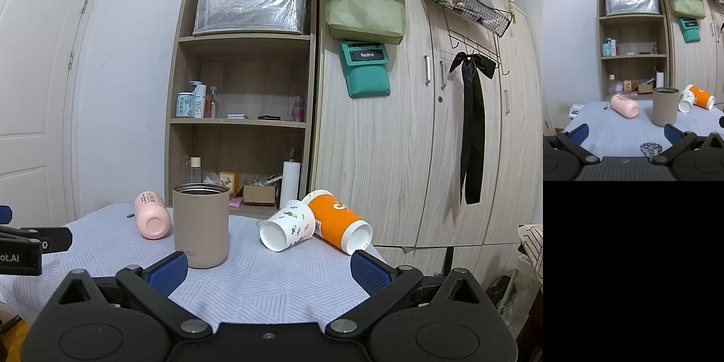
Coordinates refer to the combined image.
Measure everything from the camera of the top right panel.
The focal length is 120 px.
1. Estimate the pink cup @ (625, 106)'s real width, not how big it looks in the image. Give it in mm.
60 millimetres
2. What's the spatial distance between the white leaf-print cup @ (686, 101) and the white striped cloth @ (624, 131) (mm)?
248 millimetres
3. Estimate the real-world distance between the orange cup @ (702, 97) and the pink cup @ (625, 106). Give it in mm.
326 millimetres
